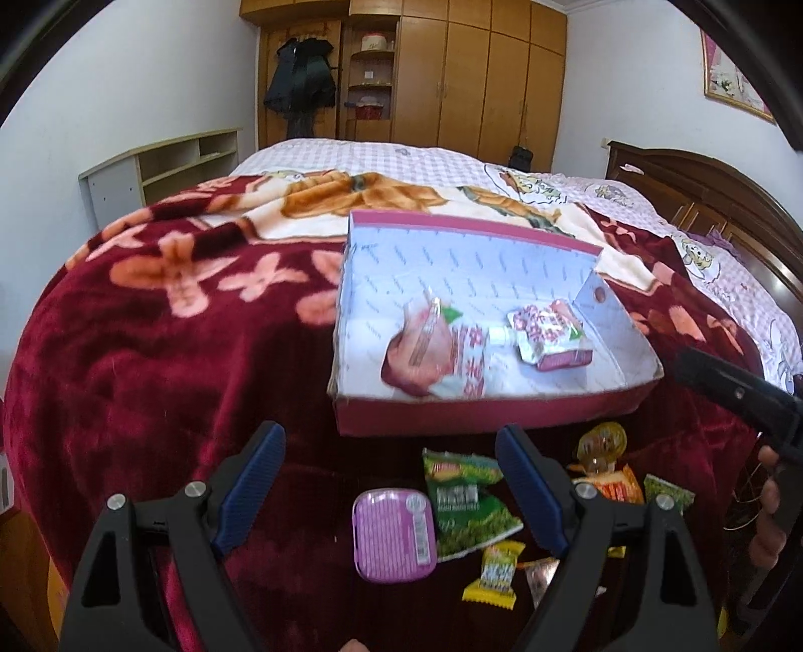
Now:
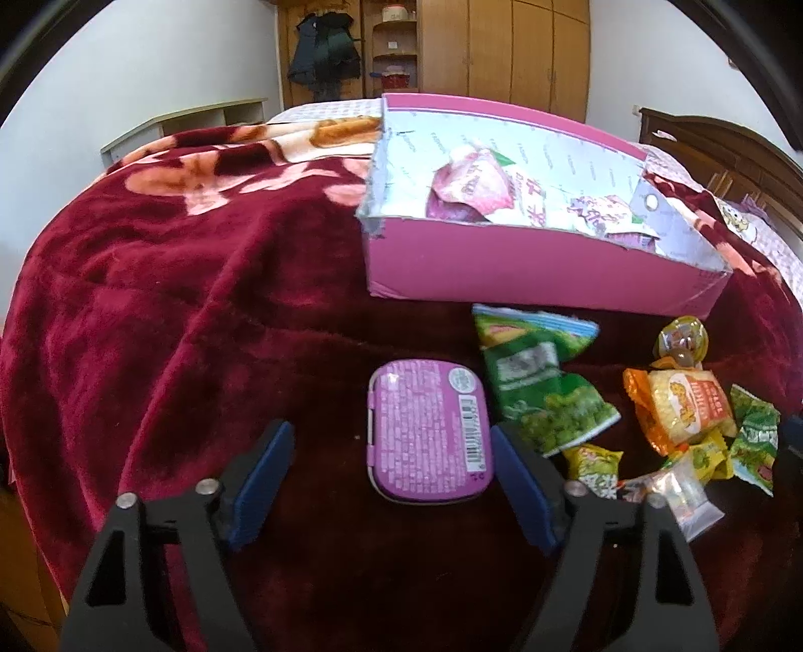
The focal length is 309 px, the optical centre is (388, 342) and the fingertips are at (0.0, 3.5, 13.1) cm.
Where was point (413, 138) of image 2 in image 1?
[377, 251]
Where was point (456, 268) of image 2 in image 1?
[406, 423]
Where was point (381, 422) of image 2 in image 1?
[361, 537]
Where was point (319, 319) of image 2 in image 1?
[302, 454]
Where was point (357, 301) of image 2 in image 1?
[330, 438]
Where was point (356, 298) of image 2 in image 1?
[329, 435]
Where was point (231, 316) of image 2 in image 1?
[234, 453]
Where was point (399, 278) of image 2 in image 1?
[362, 429]
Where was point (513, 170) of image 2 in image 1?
[459, 324]
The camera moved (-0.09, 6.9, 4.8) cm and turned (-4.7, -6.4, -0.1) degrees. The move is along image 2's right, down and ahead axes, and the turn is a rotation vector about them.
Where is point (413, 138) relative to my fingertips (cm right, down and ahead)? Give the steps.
In image 1: (377, 251)
Lens distortion: too large to triangulate
Depth ≈ 22.2 cm
Right of the camera ≈ 2.2 cm
Down from the camera ≈ -17.6 cm
From the fingertips = (right, down, depth) − fingertips = (2.2, -17.6, 22.2) − (0.0, 3.5, 13.1) = (2.2, -21.1, 9.1) cm
If I closed now, would that point be between the fingertips? no
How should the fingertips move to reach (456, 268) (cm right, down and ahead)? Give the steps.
In image 1: (406, 423)
Lens distortion: small
With the camera's turn undone = (406, 423) rotated by (4.7, 6.4, 0.1) degrees = (440, 397)
Parallax in y = 397 − 268 = 129 px
Pixels from centre = 397 − 342 = 55 px
Depth = (focal length × move down − pixels from centre × move ahead) ÷ parallax = (309 × 6.9 − 55 × 4.8) ÷ 129 = (2132.1 − 264) ÷ 129 = 1868.1 ÷ 129 = 14.5 cm
Right of the camera ≈ 3.4 cm
Down from the camera ≈ -3.6 cm
From the fingertips = (right, down, depth) − fingertips = (3.4, -3.6, 14.5) − (0.0, 3.5, 13.1) = (3.4, -7.1, 1.4) cm
If I closed now, would that point be between the fingertips? no
